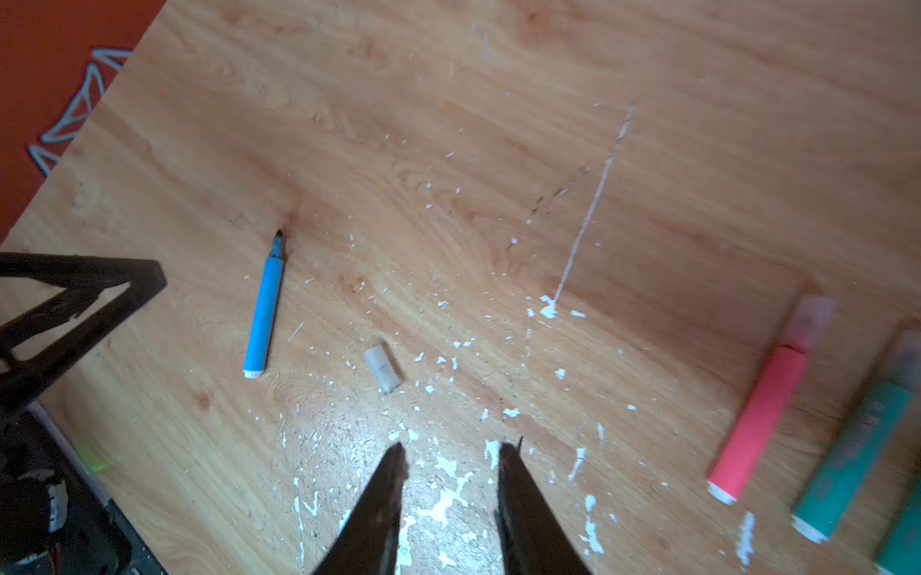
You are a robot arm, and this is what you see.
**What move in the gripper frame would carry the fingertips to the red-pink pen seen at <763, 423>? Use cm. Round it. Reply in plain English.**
Go 20 centimeters right, 8 centimeters down and 8 centimeters forward.

